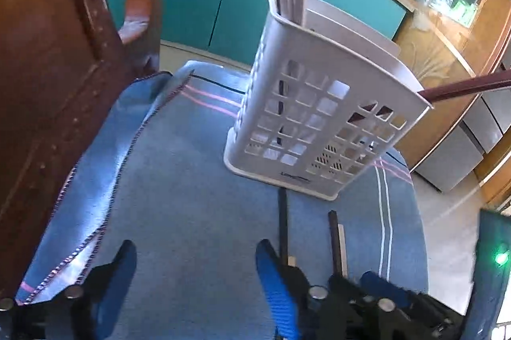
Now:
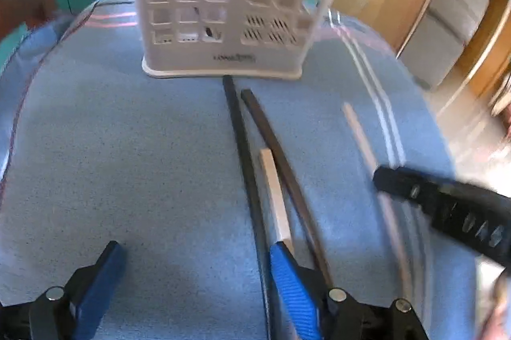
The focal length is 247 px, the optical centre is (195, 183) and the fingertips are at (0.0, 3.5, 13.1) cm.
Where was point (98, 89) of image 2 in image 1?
[185, 167]
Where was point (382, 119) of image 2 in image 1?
[383, 244]
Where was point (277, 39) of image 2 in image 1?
[331, 174]
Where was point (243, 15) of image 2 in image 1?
[316, 154]
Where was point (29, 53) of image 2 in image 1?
[126, 102]
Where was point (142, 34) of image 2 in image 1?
[238, 141]
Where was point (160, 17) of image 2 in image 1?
[259, 136]
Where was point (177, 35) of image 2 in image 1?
[264, 151]
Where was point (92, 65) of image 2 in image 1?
[185, 141]
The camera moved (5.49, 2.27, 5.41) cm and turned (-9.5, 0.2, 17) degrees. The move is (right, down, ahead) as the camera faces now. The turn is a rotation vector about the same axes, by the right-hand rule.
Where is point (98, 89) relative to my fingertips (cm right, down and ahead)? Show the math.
Match in image 1: (185, 167)
Lens distortion: too large to triangulate
Depth ≈ 15.9 cm
Right of the camera ≈ -6.9 cm
Down from the camera ≈ -6.8 cm
Offset = (right, down, depth) - fingertips = (-6.9, -6.8, 15.9) - (0.0, 3.5, 13.1) = (-6.9, -10.3, 2.8) cm
If I closed now, would that point be between the fingertips? no
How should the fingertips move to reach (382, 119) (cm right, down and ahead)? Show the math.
Match in image 1: (383, 244)
Lens distortion: too large to triangulate
Depth ≈ 15.7 cm
Right of the camera ≈ 15.8 cm
Down from the camera ≈ -5.4 cm
Offset = (right, down, depth) - fingertips = (15.8, -5.4, 15.7) - (0.0, 3.5, 13.1) = (15.8, -8.9, 2.6) cm
If I closed now, would that point be between the fingertips? no
